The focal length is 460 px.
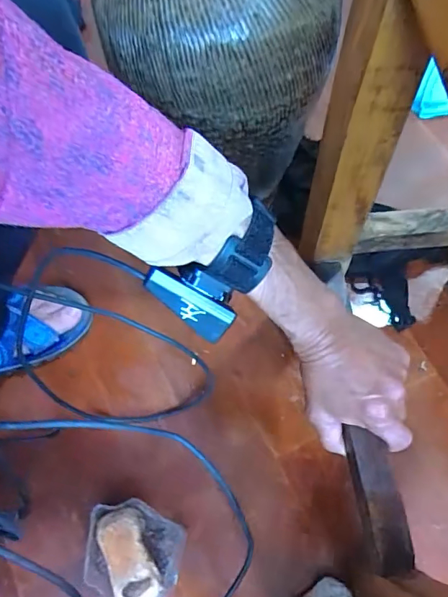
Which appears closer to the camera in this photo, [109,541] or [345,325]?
[345,325]

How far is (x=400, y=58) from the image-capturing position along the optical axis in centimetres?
24.1

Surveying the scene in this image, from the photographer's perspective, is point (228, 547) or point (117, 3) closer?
point (117, 3)

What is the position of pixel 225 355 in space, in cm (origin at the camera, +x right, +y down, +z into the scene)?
(0.3, 7.2, 55.7)

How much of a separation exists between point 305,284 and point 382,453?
0.145 m

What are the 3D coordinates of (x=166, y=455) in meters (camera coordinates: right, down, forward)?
(-0.062, 0.175, 0.496)

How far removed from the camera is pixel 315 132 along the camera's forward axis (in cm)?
63.9

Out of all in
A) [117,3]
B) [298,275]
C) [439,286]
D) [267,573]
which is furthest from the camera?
[439,286]

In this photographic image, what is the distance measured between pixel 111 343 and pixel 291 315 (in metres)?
0.299

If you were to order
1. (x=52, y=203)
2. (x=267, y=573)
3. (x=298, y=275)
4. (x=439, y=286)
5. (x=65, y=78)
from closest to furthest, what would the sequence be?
1. (x=65, y=78)
2. (x=52, y=203)
3. (x=298, y=275)
4. (x=267, y=573)
5. (x=439, y=286)

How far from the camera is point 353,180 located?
32.1cm

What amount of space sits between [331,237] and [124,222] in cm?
18.2

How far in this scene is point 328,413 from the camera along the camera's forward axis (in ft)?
1.166

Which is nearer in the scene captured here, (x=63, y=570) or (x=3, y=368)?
(x=63, y=570)

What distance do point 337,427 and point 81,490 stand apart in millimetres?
291

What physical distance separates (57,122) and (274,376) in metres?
0.389

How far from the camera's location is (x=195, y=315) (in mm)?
332

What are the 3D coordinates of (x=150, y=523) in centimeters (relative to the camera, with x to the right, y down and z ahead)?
(-7.6, 23.7, 46.7)

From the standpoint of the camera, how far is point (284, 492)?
483 millimetres

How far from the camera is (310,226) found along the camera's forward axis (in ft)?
1.381

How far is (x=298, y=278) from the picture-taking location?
32.8 cm

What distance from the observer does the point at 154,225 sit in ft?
0.905

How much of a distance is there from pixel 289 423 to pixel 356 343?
0.200 meters
